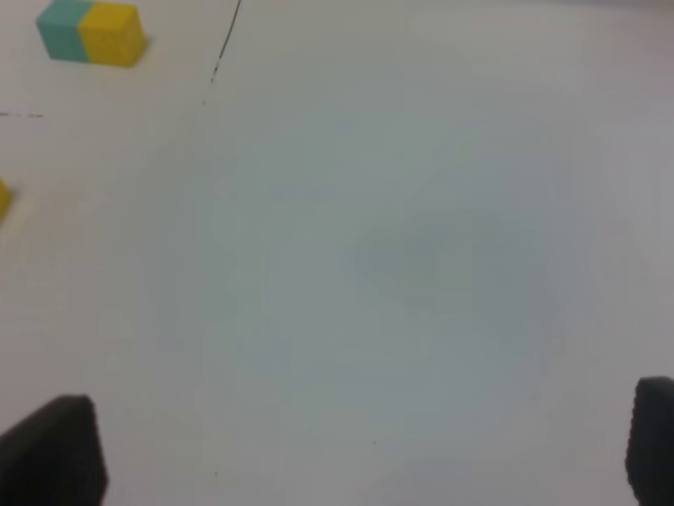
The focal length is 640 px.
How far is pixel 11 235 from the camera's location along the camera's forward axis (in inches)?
17.94

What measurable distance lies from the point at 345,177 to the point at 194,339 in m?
0.174

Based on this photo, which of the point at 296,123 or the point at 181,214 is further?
the point at 296,123

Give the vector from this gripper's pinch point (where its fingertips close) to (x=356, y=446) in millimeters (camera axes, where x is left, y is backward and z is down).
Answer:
(-7, -242, 78)

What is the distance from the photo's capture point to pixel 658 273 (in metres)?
0.439

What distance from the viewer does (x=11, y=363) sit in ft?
1.291

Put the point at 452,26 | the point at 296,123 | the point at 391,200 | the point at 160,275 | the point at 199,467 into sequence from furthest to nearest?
1. the point at 452,26
2. the point at 296,123
3. the point at 391,200
4. the point at 160,275
5. the point at 199,467

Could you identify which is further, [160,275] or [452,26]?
[452,26]

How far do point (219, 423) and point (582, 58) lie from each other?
45.8cm

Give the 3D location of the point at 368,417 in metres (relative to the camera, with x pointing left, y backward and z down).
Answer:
(-0.017, -0.373, 0.095)

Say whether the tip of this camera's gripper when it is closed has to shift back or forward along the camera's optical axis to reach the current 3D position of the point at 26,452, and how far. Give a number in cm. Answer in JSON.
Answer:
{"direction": "back", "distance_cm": 2.4}

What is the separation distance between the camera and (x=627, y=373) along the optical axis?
39.1 cm

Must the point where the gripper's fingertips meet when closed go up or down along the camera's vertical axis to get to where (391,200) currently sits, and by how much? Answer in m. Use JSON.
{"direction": "up", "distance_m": 0.070}

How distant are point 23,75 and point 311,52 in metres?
0.254

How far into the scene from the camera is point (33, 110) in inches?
21.26

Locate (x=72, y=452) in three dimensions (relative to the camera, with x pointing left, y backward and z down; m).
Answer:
(0.045, -0.109, 0.033)

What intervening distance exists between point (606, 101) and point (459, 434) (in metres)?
0.337

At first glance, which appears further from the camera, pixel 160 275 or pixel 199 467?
pixel 160 275

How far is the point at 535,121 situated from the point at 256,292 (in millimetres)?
279

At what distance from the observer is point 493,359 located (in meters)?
0.397

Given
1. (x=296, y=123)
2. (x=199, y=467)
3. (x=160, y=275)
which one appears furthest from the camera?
(x=296, y=123)

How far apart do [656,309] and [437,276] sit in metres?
0.141

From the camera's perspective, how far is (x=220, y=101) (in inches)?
21.65

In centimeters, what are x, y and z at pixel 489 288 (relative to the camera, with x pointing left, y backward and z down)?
(-10.1, -43.1, 2.3)

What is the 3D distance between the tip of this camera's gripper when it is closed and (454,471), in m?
0.258

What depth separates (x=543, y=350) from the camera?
1.317ft

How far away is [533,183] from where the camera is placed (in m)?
0.491
